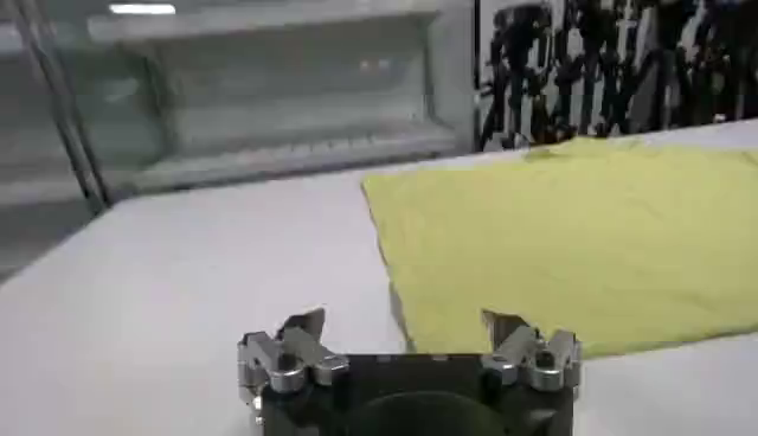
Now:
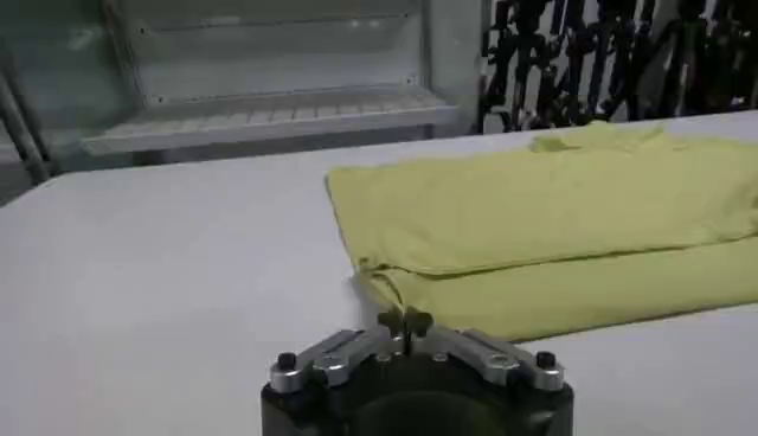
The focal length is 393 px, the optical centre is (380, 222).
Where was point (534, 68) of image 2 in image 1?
[526, 97]
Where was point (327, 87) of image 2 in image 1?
[341, 122]
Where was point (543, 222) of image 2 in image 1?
[509, 216]
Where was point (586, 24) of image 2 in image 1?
[572, 56]
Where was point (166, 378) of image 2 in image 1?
[235, 319]
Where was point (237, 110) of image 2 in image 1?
[262, 146]
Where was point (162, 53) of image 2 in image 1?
[196, 100]
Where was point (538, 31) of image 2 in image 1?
[528, 64]
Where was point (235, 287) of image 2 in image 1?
[276, 267]
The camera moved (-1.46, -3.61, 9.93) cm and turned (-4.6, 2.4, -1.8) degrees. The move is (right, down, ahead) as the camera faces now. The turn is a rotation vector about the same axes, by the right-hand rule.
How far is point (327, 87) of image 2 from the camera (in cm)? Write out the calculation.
Same point in image 1: (341, 122)
Lens distortion: small
Corrected for the turn = (341, 122) rotated by (4.6, -2.4, 1.8) degrees = (327, 86)
Disparity in y = 86 − 87 = -1 px, too small to triangulate
Estimated depth ≈ 125.9 cm
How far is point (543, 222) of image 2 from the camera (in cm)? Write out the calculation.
Same point in image 1: (509, 216)
Lens distortion: small
Corrected for the turn = (509, 216) rotated by (4.6, -2.4, 1.8) degrees = (492, 188)
Disparity in x = 492 − 543 = -51 px
Pixels from centre = 492 − 380 = 112 px
Depth = (focal length × move right − pixels from centre × move ahead) / disparity = (393 × (-1.46) − 112 × 9.93) / (-51) = (-573.78 − 1112.16) / (-51) = -1685.94 / (-51) = 33.1 cm
